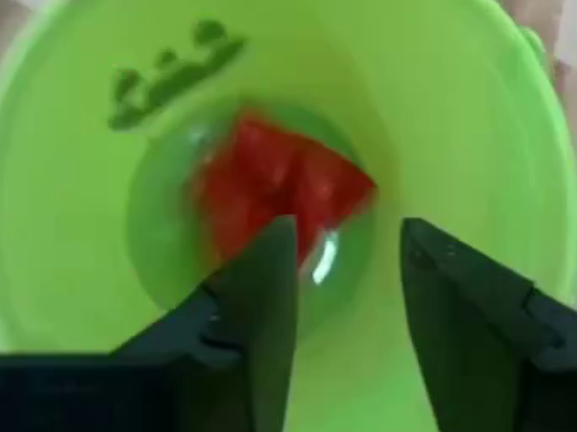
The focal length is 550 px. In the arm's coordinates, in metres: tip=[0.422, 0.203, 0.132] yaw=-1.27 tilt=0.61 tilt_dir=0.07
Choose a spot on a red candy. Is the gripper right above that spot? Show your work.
Red candy: pixel (270, 181)
Where the gripper would land: (278, 261)
Offset right in the image ≈ -0.006 m
Offset up in the image ≈ 0.030 m
Image right, in the arm's axes = (cos(yaw), sin(yaw)) = (cos(-1.27), sin(-1.27)) = (0.296, -0.955)
Image up, in the arm's axes = (-sin(yaw), cos(yaw)) = (0.955, 0.296)
Move = offset right * image right + offset up * image up = -0.006 * (0.296, -0.955) + 0.030 * (0.955, 0.296) = (0.027, 0.015) m
New position = tip + move = (0.422, 0.203) + (0.027, 0.015) = (0.449, 0.218) m
Distance to move = sqrt(0.027^2 + 0.015^2) = 0.031 m
Lined up (within 0.02 m)? 0.031 >= 0.02, so no
